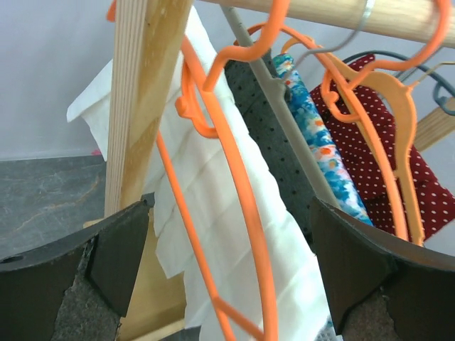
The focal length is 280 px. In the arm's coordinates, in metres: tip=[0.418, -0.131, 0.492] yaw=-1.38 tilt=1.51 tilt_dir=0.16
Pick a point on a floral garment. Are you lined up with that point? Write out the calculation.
Floral garment: pixel (301, 104)
Going straight down, the gripper lands at: (136, 321)
Gap right in the picture ≈ 0.158 m
Gap up in the picture ≈ 0.258 m
Picture right, in the arm's axes = (cos(yaw), sin(yaw)) = (cos(-1.38), sin(-1.38)) = (0.190, -0.982)
Picture up, in the arm's axes = (-sin(yaw), cos(yaw)) = (0.982, 0.190)
Move = gap right × picture right + gap up × picture up = 0.158 × (0.190, -0.982) + 0.258 × (0.982, 0.190) = (0.283, -0.106) m
Goal = tip + move = (0.418, -0.131) + (0.283, -0.106) = (0.701, -0.237) m
Distance to move = √(0.283² + (-0.106)²) = 0.302 m
Lined up (within 0.02 m)? 0.302 ≥ 0.02, so no
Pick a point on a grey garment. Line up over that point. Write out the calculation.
Grey garment: pixel (266, 131)
Going straight down, the gripper lands at: (136, 321)
Gap right in the picture ≈ 0.082 m
Gap up in the picture ≈ 0.161 m
Picture right, in the arm's axes = (cos(yaw), sin(yaw)) = (cos(-1.38), sin(-1.38)) = (0.190, -0.982)
Picture up, in the arm's axes = (-sin(yaw), cos(yaw)) = (0.982, 0.190)
Move = gap right × picture right + gap up × picture up = 0.082 × (0.190, -0.982) + 0.161 × (0.982, 0.190) = (0.174, -0.050) m
Goal = tip + move = (0.418, -0.131) + (0.174, -0.050) = (0.592, -0.181) m
Distance to move = √(0.174² + (-0.050)²) = 0.181 m
Lined up before the move (within 0.02 m)? 0.181 ≥ 0.02, so no
